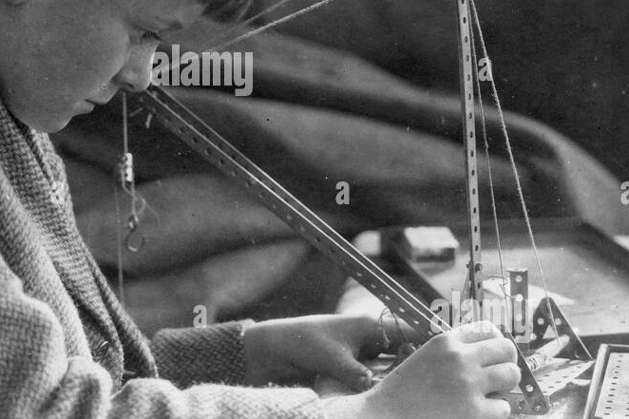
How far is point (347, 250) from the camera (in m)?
0.937
